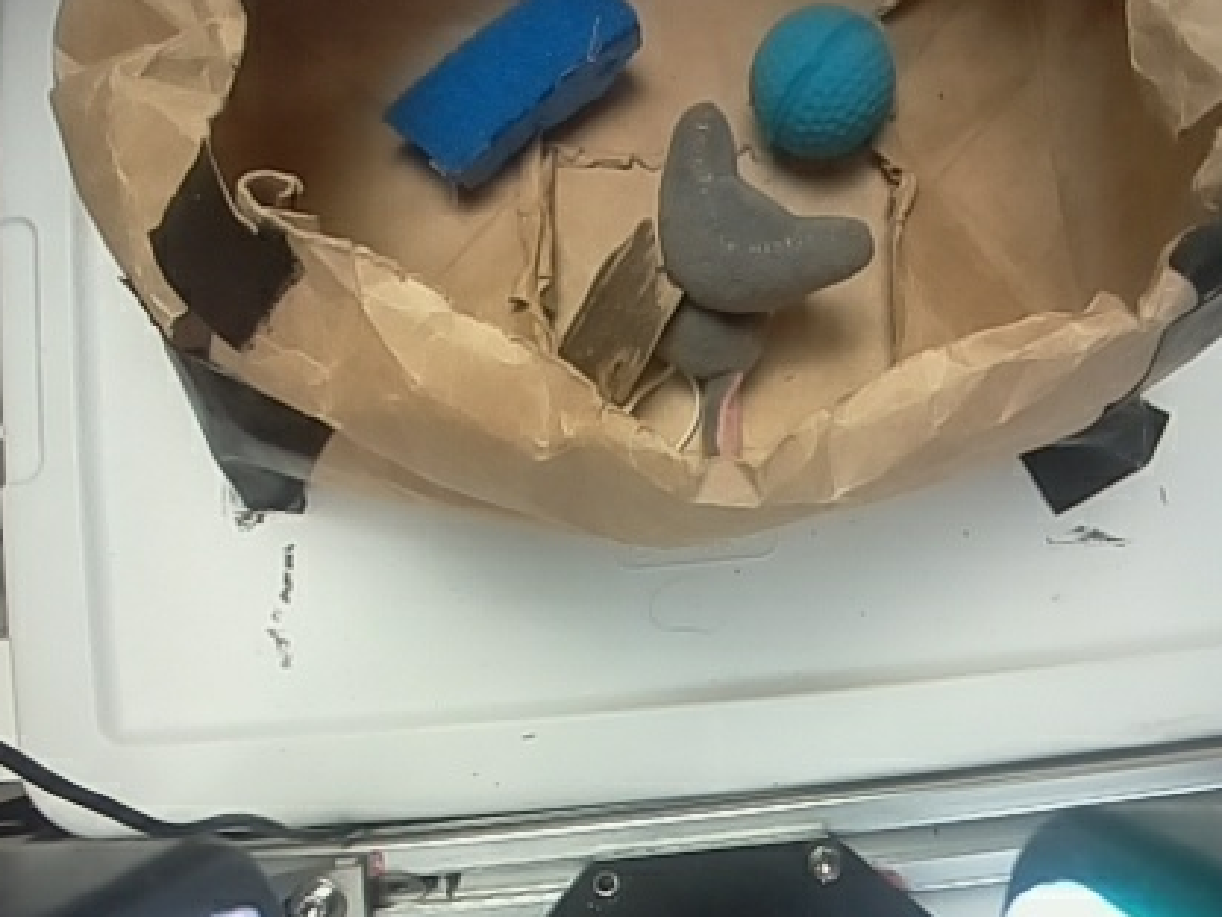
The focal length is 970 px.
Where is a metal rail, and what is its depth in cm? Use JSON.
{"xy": [897, 827], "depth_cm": 27.4}
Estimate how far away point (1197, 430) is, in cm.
27.9
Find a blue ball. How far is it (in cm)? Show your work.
Location: (821, 80)
Edges: (822, 4), (822, 163)
Span in pixels = 163 - 4 = 159 px
Physical span ≈ 4.1 cm
Distance = focal length · physical span / span in pixels = 970 · 4.1 / 159 = 25.0 cm
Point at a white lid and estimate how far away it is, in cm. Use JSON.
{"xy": [691, 651], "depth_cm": 27.9}
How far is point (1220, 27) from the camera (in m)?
0.185
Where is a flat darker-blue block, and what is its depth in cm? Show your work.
Location: (512, 74)
Edges: (421, 153), (623, 1)
Span in pixels = √((623 - 421)² + (153 - 1)²) = 253 px
Physical span ≈ 6.9 cm
Distance = focal length · physical span / span in pixels = 970 · 6.9 / 253 = 26.5 cm
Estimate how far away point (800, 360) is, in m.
0.282
